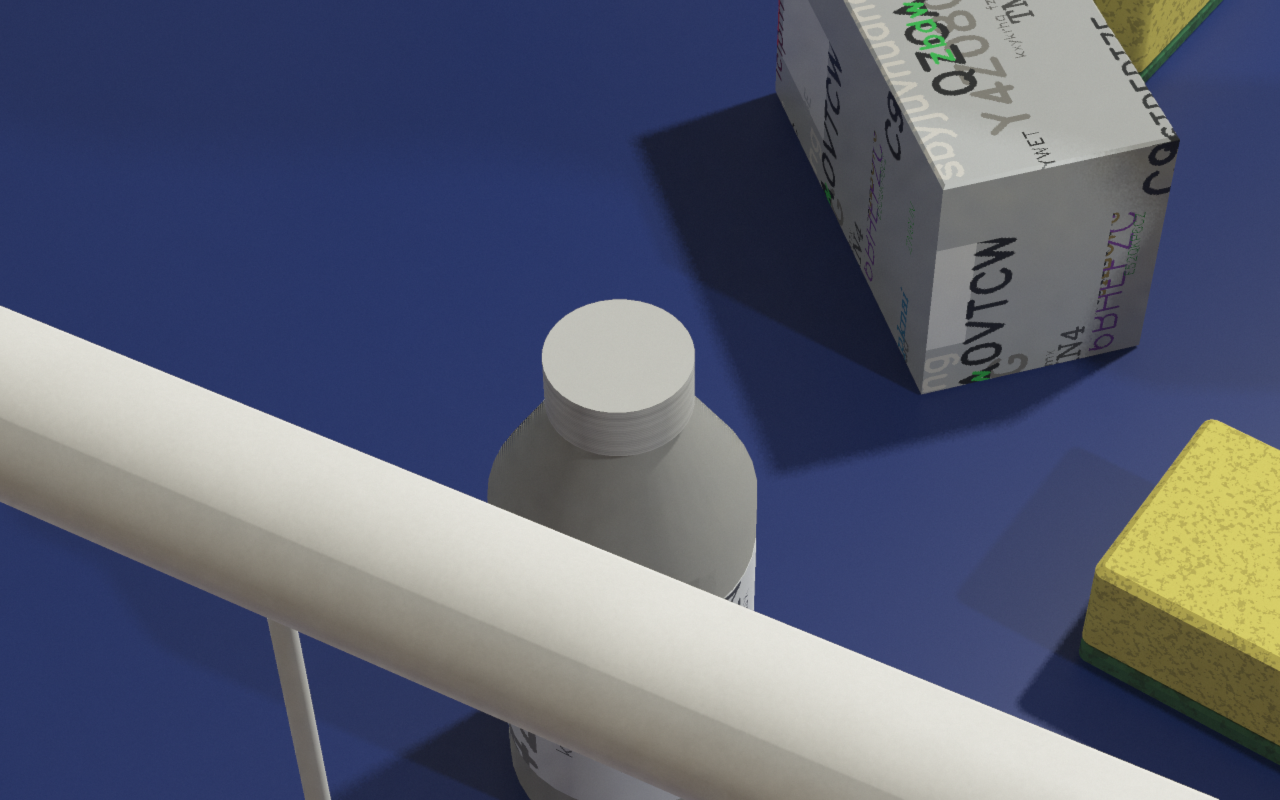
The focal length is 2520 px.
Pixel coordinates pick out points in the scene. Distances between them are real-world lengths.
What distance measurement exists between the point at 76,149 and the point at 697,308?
0.627 ft

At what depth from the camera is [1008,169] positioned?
61.1cm

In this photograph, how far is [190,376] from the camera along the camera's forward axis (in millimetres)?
673

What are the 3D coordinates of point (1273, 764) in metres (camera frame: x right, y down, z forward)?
(0.148, 0.085, 0.588)

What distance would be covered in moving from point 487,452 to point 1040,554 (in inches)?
5.67

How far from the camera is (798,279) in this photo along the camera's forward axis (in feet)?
2.27

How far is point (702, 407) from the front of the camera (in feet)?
1.69

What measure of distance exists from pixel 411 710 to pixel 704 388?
0.409 ft

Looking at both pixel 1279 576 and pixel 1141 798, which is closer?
pixel 1141 798

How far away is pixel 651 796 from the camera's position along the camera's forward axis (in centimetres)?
56.2

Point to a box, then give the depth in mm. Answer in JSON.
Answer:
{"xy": [983, 173], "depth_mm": 611}

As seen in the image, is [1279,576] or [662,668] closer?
[662,668]

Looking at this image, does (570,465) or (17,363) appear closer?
(17,363)

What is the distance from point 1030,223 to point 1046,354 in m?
0.05

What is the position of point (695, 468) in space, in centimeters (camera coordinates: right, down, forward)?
(1.1, 1.4, 50.4)

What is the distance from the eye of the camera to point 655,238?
2.312 feet

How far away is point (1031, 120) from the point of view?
24.52 inches

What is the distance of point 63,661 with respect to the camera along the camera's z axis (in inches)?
24.09
